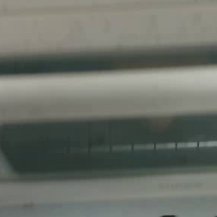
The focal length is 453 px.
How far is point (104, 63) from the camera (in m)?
0.28
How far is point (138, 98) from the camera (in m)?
0.24
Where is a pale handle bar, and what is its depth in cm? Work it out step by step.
Position in the image: (130, 94)
Edges: (122, 71), (124, 117)
Size in pixels = sqrt((124 - 122)**2 + (117 - 71)**2) = 46 px
True size ~ 2.4 cm
Depth = focal length * true size / size in pixels = 453 * 2.4 / 46 = 23.6 cm
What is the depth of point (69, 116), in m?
0.24
